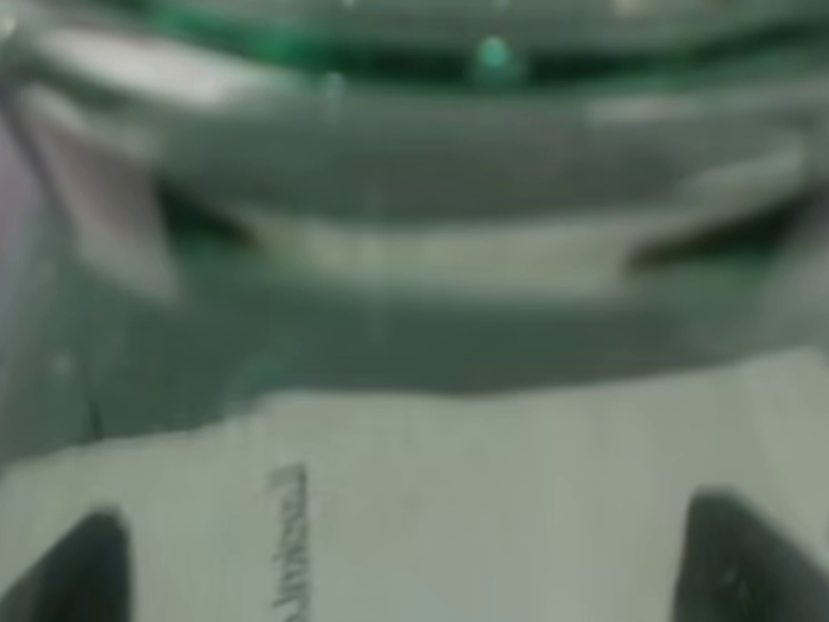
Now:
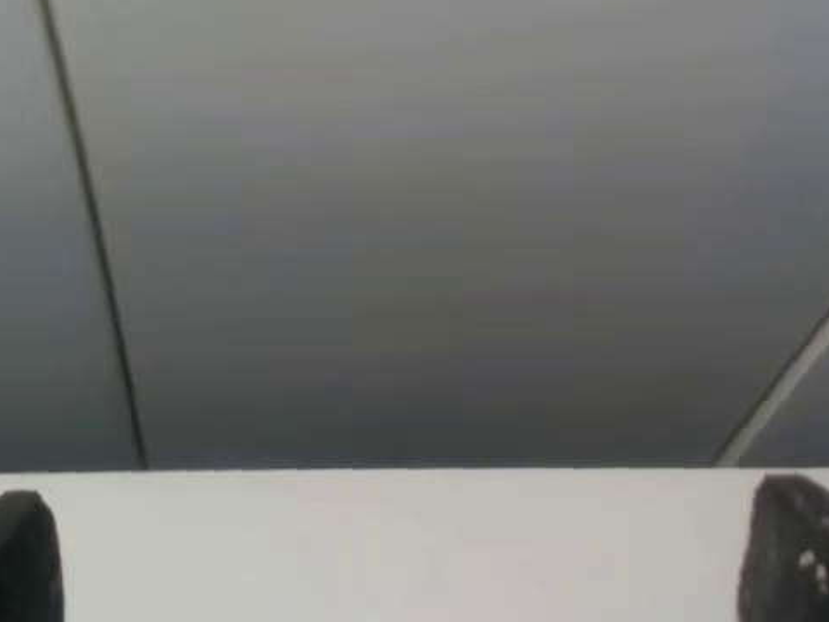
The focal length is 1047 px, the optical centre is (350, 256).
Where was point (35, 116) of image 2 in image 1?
out of view
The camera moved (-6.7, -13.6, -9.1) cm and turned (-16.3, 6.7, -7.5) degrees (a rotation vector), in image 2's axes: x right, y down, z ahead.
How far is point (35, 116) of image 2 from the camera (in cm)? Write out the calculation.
Same point in image 1: out of view, so can't triangulate
Depth ≈ 42.0 cm
